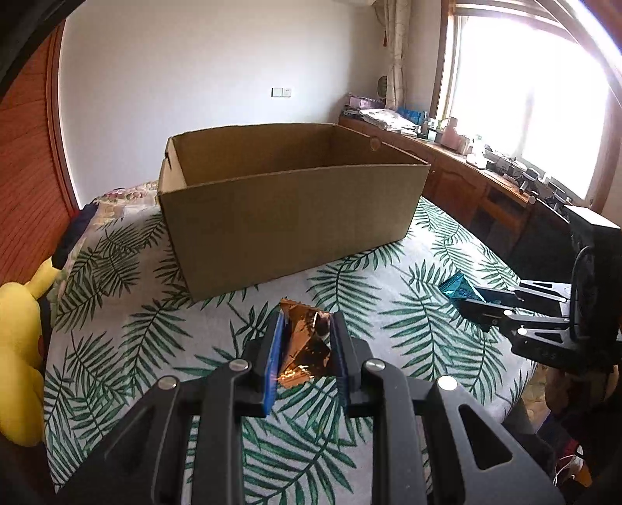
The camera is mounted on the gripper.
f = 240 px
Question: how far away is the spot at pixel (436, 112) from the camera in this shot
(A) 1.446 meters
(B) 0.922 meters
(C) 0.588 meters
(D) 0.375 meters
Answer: A

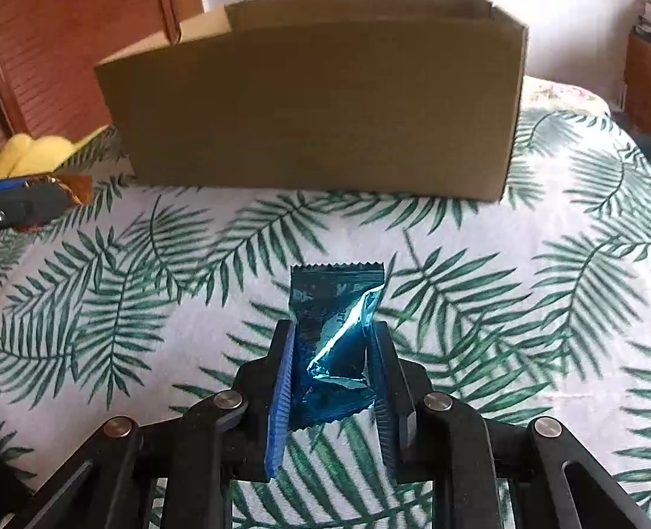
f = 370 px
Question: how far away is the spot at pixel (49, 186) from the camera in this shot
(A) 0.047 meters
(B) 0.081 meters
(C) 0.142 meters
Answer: C

